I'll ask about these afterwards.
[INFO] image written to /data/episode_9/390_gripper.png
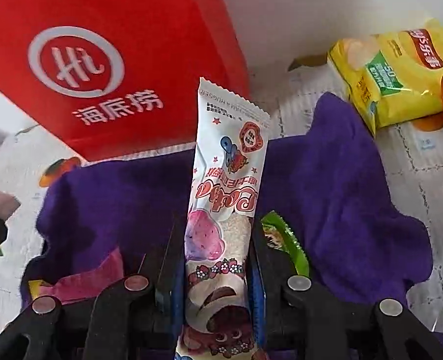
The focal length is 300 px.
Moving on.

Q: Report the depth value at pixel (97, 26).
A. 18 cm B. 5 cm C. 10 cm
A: A
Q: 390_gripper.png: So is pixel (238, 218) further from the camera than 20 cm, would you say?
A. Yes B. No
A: B
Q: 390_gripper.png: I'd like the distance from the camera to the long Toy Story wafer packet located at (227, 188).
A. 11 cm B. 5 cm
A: A
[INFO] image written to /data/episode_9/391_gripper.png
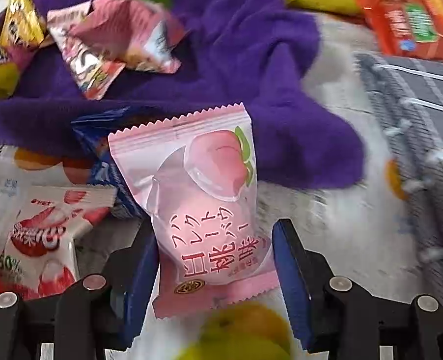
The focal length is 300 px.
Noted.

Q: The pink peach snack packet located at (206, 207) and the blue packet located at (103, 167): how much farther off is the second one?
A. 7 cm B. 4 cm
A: B
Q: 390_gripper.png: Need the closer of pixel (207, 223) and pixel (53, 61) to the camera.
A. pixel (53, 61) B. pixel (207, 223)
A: B
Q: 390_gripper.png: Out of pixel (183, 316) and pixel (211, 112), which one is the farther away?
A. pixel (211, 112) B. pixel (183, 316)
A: A
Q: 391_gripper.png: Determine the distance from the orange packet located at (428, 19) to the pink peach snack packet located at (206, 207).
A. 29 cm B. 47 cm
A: A
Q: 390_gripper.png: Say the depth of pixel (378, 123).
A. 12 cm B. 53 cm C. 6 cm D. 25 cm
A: D
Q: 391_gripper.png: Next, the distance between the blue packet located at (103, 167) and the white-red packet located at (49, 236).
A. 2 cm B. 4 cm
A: B
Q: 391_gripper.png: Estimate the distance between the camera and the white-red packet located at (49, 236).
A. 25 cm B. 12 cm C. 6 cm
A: B
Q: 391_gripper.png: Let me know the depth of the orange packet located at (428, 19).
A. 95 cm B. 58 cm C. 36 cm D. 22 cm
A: D
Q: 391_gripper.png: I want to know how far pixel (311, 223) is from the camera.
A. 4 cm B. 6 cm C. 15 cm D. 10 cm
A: C
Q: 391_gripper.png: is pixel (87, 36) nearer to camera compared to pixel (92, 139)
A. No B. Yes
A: A
